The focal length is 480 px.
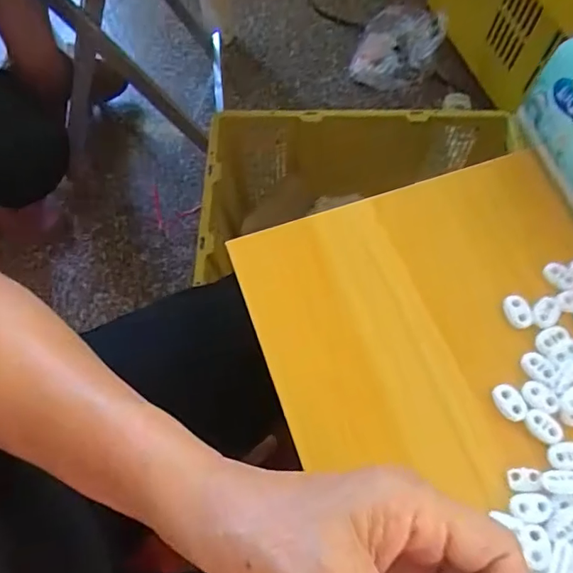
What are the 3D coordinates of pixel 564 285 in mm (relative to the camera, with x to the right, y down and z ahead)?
(186, -1, 326)

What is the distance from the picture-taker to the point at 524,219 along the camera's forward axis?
383 mm

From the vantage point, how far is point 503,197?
37.8 cm

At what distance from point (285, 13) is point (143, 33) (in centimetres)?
33.7

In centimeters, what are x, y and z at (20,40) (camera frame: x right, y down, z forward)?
(-51.2, -47.3, 92.9)

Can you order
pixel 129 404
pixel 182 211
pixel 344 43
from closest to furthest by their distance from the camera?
pixel 129 404 → pixel 182 211 → pixel 344 43

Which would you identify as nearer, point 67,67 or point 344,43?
point 67,67

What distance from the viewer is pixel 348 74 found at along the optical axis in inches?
41.58

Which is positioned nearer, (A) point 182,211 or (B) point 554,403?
(B) point 554,403

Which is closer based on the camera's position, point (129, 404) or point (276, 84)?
point (129, 404)

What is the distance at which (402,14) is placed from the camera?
3.449ft

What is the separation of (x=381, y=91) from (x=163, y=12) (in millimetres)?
509

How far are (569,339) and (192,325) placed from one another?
327 mm

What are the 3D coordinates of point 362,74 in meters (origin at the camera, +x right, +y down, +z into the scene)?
(0.160, -0.446, 1.023)

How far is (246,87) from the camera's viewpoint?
111.0cm

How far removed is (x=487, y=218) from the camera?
1.231 ft

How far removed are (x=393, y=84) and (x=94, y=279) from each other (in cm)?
72.9

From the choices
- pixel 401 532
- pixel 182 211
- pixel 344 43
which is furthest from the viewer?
pixel 344 43

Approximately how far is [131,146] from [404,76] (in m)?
0.58

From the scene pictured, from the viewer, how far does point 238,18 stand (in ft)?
3.72

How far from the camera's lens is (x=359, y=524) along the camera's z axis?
0.581 feet

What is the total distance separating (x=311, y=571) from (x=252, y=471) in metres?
0.05

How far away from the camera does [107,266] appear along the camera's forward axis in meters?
0.92
